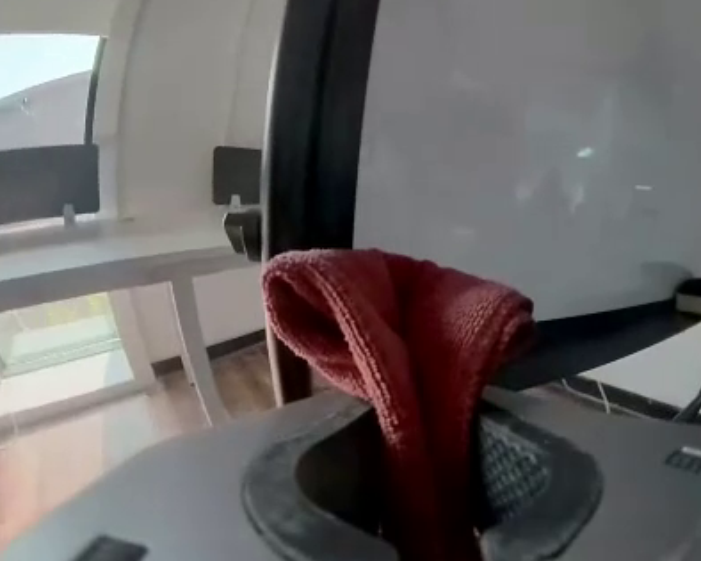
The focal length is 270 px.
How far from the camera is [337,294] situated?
3.48 inches

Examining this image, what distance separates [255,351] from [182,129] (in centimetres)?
116.2

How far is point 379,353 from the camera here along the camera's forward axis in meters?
0.08

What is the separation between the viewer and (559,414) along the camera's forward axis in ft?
0.20

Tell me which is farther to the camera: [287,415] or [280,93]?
[280,93]

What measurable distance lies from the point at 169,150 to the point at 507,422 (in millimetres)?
1361

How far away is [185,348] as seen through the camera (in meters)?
0.64

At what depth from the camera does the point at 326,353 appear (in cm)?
9.9

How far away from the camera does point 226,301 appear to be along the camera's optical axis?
1.40m

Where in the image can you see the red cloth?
(401, 333)

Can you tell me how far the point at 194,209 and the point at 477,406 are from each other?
4.269 ft

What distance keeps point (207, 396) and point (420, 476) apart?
2.610ft

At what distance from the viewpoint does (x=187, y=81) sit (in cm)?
92.1

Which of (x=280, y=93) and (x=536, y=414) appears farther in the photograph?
(x=280, y=93)

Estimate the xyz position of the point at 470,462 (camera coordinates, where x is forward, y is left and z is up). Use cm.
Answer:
(7.7, -3.8, -6.3)

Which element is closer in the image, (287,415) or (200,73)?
(287,415)

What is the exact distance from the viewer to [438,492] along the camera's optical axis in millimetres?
80

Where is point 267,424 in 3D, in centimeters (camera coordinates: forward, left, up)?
(7.8, 2.6, -4.3)
